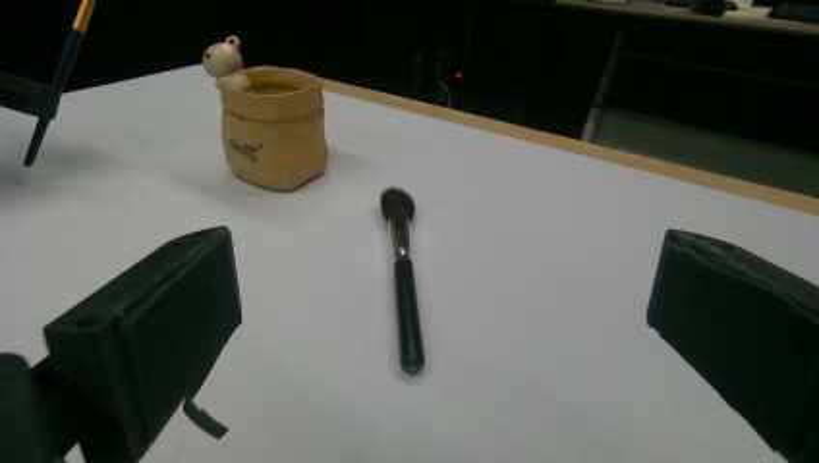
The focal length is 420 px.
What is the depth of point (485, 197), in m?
0.339
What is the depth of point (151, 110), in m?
0.464
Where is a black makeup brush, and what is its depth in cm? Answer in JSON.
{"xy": [402, 280], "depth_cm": 23.5}
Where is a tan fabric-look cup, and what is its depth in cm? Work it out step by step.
Position in the image: (273, 124)
Edges: (222, 130), (322, 126)
Apparent size = √((322 − 222)² + (130 − 126)²) = 100 px
True size ≈ 7.6 cm
Depth = focal length × true size / apparent size = 420 × 7.6 / 100 = 31.9 cm
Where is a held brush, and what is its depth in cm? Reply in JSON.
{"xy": [60, 66], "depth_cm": 30.6}
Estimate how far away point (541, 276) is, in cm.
26.0
